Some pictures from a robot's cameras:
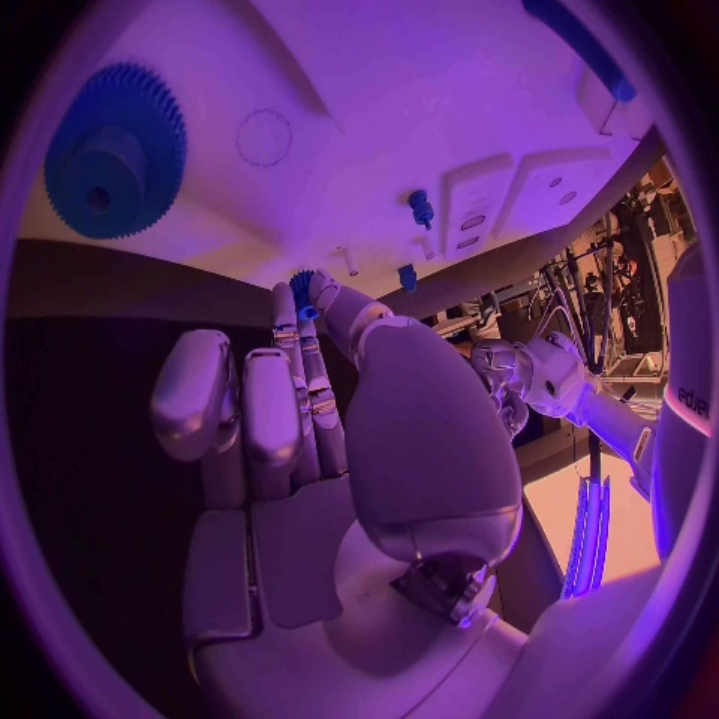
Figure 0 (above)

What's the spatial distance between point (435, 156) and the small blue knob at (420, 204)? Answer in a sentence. distance from point (435, 156) to the small blue knob at (420, 204) is roughly 3 centimeters
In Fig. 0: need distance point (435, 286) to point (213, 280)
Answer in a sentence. The real-world distance between point (435, 286) and point (213, 280) is approximately 33 centimeters.
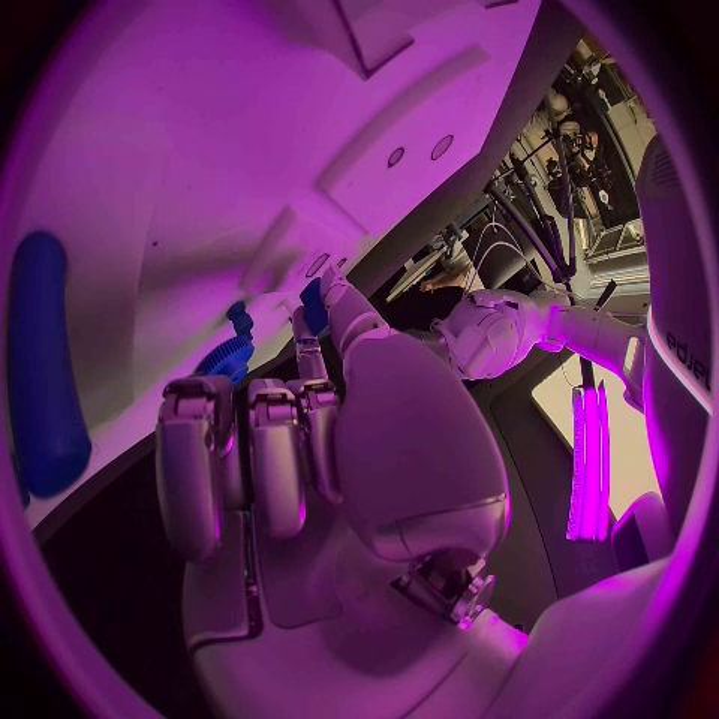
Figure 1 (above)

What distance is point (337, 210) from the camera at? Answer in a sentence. The range from the camera to point (337, 210) is 12 centimeters.
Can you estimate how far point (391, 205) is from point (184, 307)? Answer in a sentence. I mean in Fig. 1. Between point (184, 307) and point (391, 205), the distance is 16 centimeters.
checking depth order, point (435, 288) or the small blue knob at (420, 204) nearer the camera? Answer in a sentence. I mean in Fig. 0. Looking at point (435, 288) and the small blue knob at (420, 204), what sits nearer the lens is the small blue knob at (420, 204).
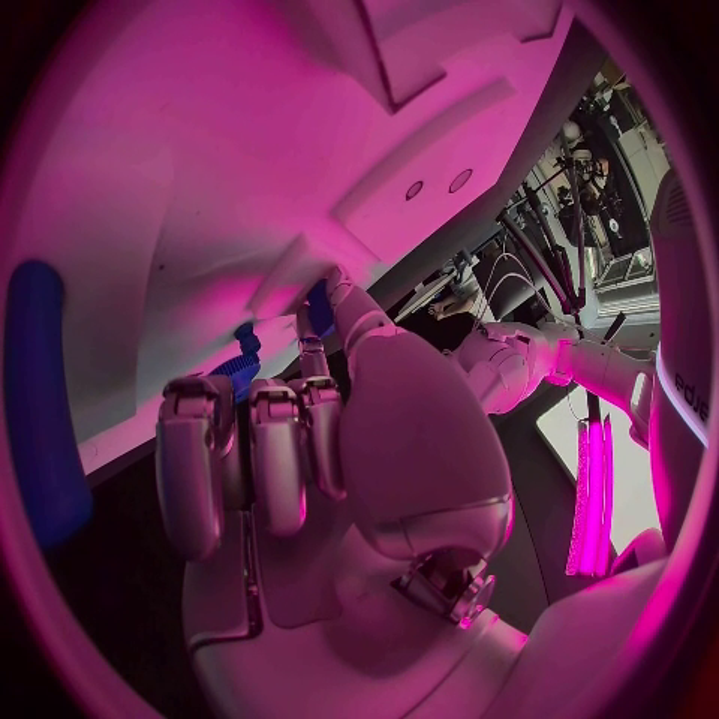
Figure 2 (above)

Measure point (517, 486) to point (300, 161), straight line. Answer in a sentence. The direct distance between point (517, 486) and point (300, 161) works out to 234 centimeters.
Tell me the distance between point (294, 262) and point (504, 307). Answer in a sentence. As the crow flies, point (294, 262) to point (504, 307) is 148 centimeters.
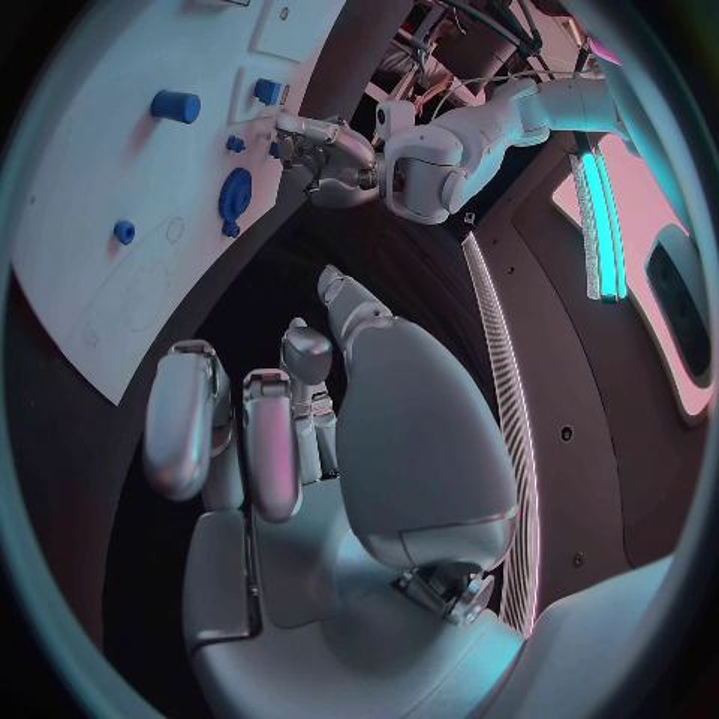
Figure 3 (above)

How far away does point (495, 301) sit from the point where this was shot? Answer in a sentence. Point (495, 301) lies at roughly 169 centimeters from the camera.
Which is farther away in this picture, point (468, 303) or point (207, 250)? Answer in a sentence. Of point (468, 303) and point (207, 250), the more remote from the camera is point (468, 303).
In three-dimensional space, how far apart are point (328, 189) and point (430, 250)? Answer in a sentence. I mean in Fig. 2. Point (430, 250) lies at a distance from point (328, 189) of about 27 centimeters.
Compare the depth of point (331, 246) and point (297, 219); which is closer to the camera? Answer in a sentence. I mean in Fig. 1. The nearer to the camera, of point (331, 246) and point (297, 219), is point (297, 219).
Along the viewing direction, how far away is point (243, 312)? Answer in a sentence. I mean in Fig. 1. Point (243, 312) sits 12 centimeters from the camera.
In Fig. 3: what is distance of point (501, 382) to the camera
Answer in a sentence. The range from the camera to point (501, 382) is 134 centimeters.
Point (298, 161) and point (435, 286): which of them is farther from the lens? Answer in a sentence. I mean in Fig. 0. Of point (298, 161) and point (435, 286), the one with the larger depth is point (435, 286).
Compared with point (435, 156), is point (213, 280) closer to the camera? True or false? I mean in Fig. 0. false
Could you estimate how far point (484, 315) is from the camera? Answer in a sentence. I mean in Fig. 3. From the lens, point (484, 315) is about 173 centimeters away.
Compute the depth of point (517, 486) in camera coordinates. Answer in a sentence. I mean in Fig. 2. The depth at point (517, 486) is 142 centimeters.
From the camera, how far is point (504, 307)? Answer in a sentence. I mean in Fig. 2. The picture puts point (504, 307) at a depth of 111 centimeters.
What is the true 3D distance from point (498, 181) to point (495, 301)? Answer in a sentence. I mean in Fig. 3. The actual distance between point (498, 181) and point (495, 301) is close to 155 centimeters.
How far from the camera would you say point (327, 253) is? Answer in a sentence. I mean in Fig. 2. The distance from the camera to point (327, 253) comes out to 11 centimeters.
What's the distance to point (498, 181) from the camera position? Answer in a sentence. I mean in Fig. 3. Relative to the camera, point (498, 181) sits at a depth of 188 centimeters.
